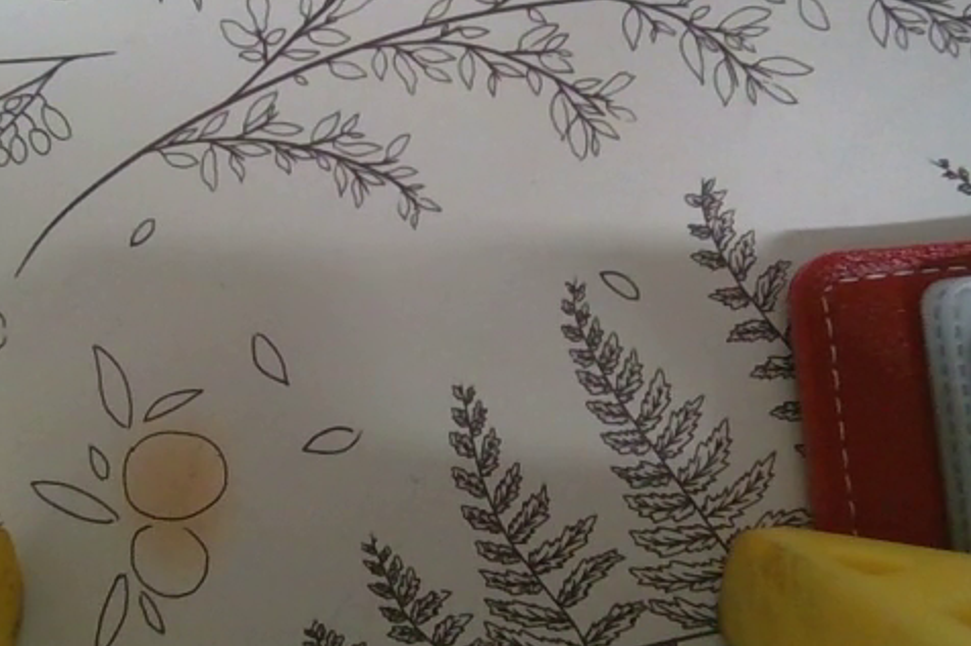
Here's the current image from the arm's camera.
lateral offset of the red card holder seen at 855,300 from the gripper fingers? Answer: About 5 cm to the right.
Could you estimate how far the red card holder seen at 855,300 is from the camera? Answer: 9 cm.
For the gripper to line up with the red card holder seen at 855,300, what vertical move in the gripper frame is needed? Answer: About 3 cm up.
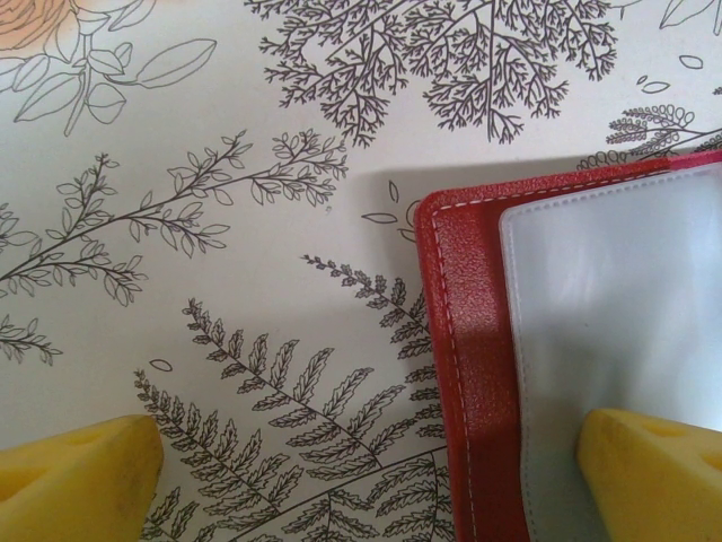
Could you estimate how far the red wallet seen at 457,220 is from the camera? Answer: 9 cm.
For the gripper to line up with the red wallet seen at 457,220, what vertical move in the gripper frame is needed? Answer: About 4 cm up.
